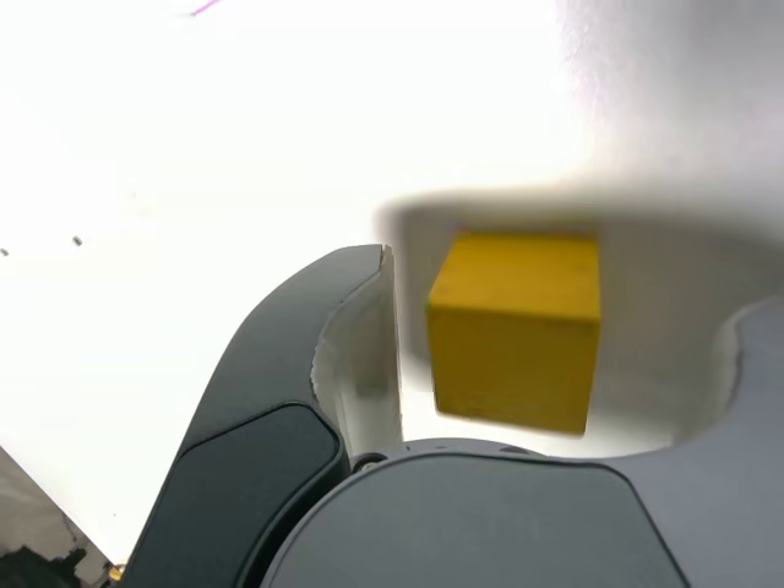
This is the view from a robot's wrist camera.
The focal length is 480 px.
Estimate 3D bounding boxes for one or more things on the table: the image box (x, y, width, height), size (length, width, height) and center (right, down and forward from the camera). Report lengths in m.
yellow cube: [428, 234, 172, 200]; [0.040, 0.039, 0.038]; [0.036, 0.008, 0.138] m

